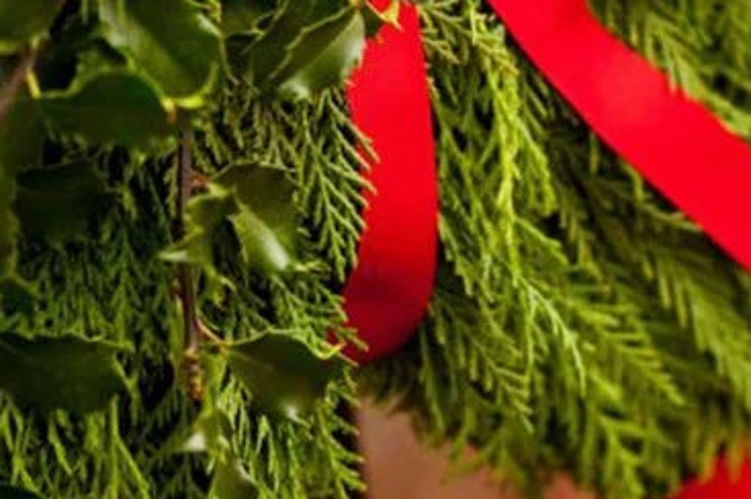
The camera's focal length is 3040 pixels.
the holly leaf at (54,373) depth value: 90 cm
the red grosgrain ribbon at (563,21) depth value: 104 cm
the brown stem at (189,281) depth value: 92 cm
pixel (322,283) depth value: 97 cm
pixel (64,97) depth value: 88 cm
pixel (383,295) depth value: 101 cm
